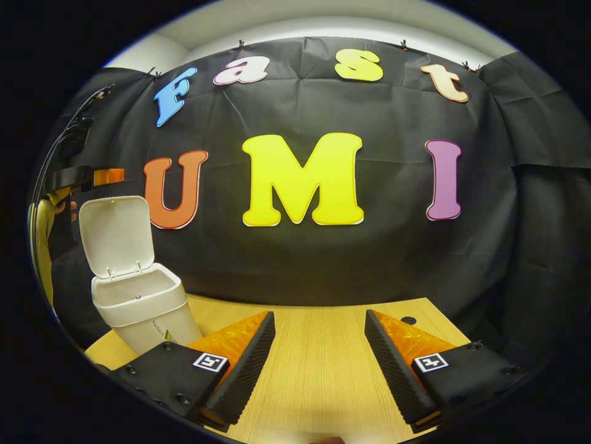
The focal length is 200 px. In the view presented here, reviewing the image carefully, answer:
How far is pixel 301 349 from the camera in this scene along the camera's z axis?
1.458 ft

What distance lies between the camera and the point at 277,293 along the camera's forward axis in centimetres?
66.7

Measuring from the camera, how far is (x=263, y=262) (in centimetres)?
64.5

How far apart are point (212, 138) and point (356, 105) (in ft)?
1.756

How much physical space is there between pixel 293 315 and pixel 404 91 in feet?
3.507

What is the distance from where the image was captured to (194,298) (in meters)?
0.711

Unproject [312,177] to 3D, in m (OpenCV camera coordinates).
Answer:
(0.050, -0.157, 0.589)

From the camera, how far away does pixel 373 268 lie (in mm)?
608

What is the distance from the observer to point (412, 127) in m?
0.525

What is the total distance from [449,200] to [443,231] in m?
0.131

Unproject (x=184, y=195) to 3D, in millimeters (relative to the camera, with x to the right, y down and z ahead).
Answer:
(-423, -112, 648)

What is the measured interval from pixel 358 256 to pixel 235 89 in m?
0.868

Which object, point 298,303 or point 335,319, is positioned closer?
point 335,319

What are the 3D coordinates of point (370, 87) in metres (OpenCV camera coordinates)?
(0.261, -0.596, 0.543)

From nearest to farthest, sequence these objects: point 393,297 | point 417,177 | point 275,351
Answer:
point 275,351 < point 417,177 < point 393,297

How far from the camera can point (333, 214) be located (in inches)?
23.29

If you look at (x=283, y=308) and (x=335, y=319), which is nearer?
(x=335, y=319)

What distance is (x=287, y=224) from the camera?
0.617m

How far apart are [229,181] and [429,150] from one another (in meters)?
0.695

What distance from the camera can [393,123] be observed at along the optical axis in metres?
0.536

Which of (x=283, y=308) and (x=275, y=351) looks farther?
(x=283, y=308)

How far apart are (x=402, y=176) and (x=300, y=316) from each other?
2.116 feet

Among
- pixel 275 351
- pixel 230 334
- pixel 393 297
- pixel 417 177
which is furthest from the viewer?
pixel 393 297
